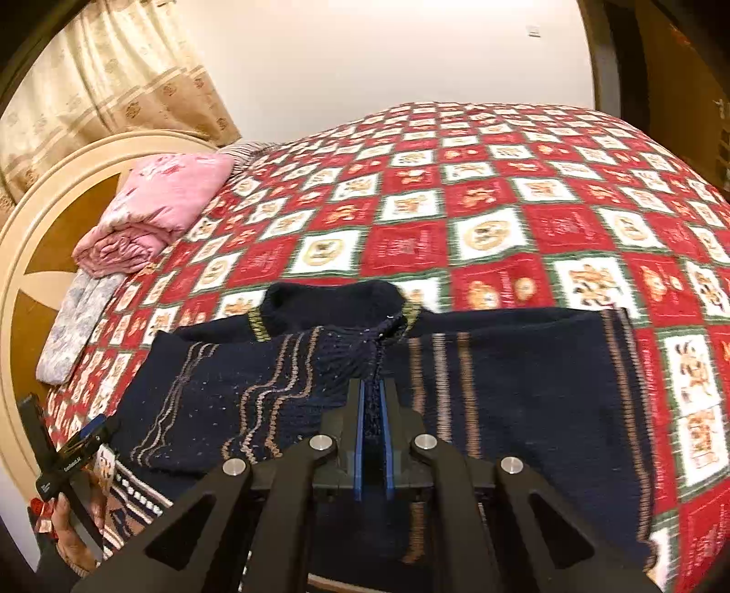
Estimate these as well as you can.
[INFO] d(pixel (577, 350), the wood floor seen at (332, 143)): not in view
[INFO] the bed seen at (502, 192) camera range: 31.5cm
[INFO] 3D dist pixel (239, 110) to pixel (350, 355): 188.0cm
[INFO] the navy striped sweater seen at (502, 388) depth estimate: 15.8cm
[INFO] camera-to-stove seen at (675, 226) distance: not in frame
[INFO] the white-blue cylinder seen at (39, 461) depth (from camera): white-blue cylinder not found
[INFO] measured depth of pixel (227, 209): 60.9cm
